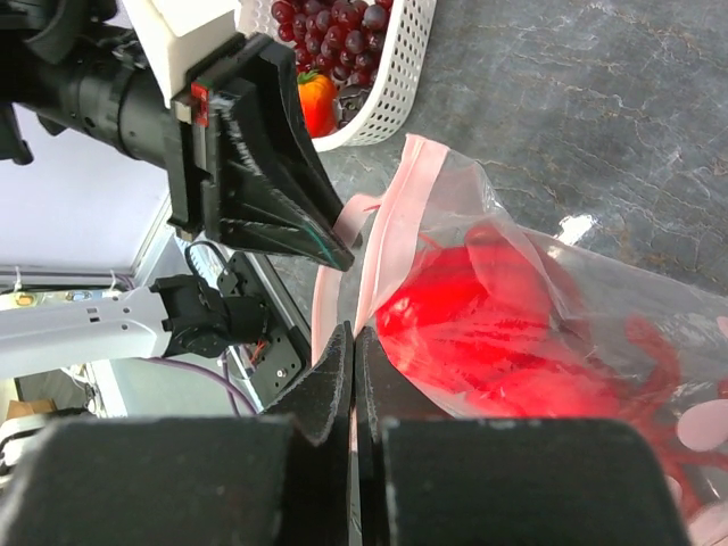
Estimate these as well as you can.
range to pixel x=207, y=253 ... 67.9 centimeters.
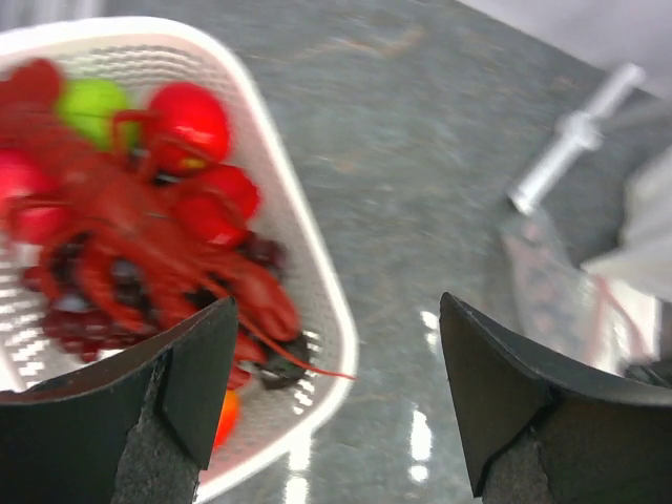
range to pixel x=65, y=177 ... 26.5 centimeters.
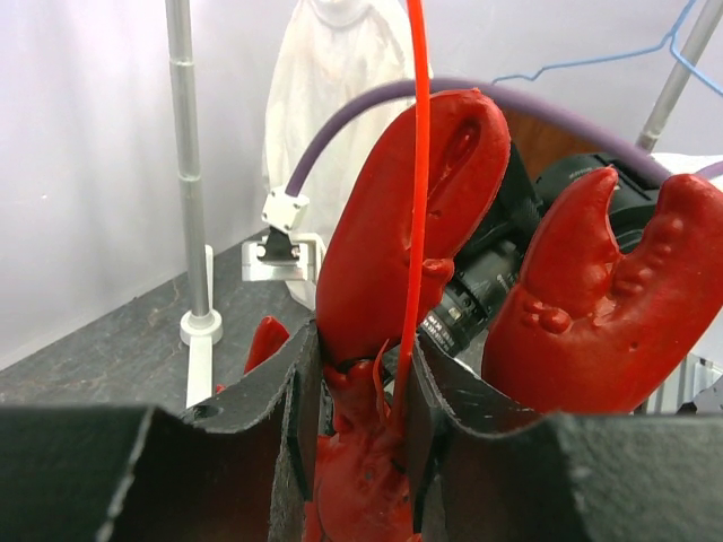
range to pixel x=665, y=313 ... 10.6 centimeters.
